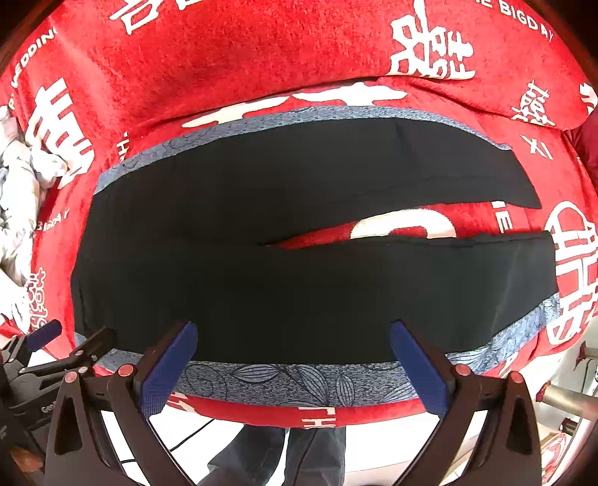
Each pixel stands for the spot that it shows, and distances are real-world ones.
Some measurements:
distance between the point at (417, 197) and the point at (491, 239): 4 in
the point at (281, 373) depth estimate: 8 in
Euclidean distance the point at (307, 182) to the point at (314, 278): 4 in
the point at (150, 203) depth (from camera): 10 in
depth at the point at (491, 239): 7 in
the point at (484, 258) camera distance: 7 in
